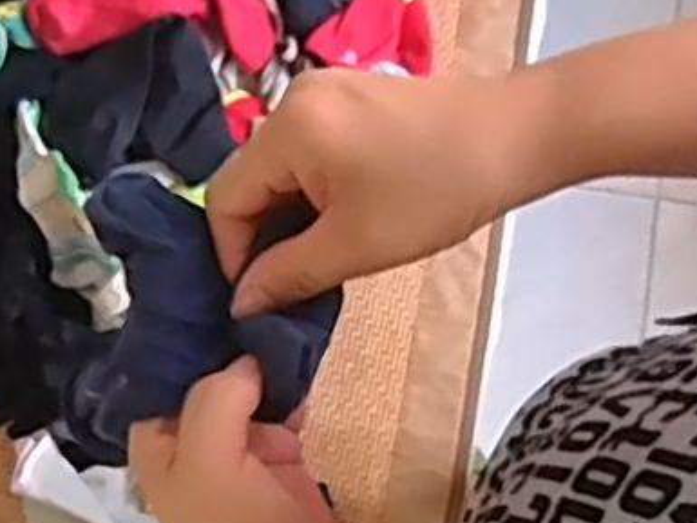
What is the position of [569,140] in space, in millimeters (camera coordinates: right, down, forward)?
(67, -37, 362)

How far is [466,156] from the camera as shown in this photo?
35.7 cm

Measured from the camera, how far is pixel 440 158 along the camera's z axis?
35.7 cm

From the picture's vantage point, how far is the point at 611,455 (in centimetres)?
41.6

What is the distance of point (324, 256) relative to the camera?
0.369m

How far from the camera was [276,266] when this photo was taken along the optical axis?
37.6cm

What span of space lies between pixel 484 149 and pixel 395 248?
42 millimetres

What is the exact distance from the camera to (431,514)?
2.760 ft

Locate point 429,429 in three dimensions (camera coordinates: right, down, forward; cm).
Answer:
(6.1, 13.6, 85.7)

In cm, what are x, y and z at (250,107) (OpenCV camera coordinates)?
(-8.4, -12.6, 88.2)

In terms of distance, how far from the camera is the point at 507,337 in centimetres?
152.3

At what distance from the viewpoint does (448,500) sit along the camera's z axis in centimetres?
84.9

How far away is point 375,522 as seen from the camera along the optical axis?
2.719 ft
